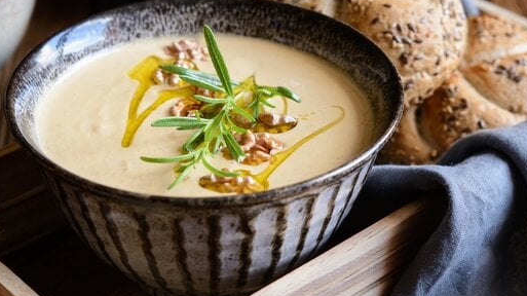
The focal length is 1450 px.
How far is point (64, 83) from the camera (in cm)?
62.9
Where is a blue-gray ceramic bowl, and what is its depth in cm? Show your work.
Location: (218, 224)
Endpoints: (48, 181), (393, 128)
Apparent size = √((393 - 48)² + (181 - 128)²) = 349 px
Physical size ≈ 13.9 cm
Distance = focal length × physical size / apparent size = 1450 × 13.9 / 349 = 57.8 cm
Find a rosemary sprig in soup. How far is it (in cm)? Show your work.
Location: (220, 121)
Endpoints: (212, 31), (216, 189)
Apparent size = √((216 - 212)² + (189 - 31)²) = 158 px
Physical size ≈ 6.4 cm
Distance = focal length × physical size / apparent size = 1450 × 6.4 / 158 = 58.7 cm
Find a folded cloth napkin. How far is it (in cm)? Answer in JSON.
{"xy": [487, 221], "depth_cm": 61.9}
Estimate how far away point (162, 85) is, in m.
0.62
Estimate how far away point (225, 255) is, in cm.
56.4
